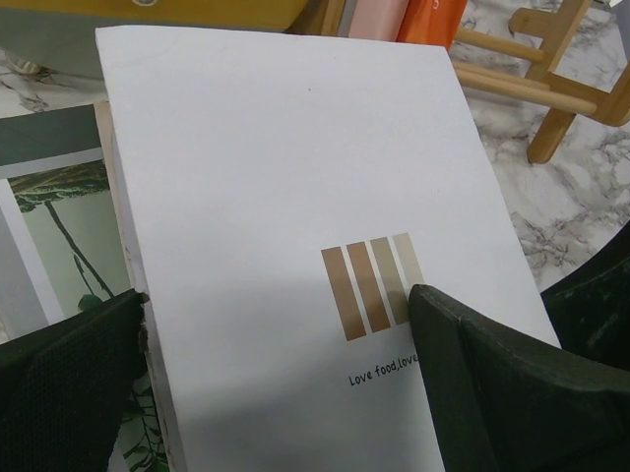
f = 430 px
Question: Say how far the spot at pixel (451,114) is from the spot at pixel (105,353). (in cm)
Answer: Roughly 15.9 cm.

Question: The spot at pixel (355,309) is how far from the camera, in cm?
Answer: Depth: 14.0 cm.

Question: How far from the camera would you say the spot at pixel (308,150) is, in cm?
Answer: Approximately 14.9 cm.

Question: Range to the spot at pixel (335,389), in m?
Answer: It's roughly 0.130 m from the lens.

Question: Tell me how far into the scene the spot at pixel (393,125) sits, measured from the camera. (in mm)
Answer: Roughly 168 mm.

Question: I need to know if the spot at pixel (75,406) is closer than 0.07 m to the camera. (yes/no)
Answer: no

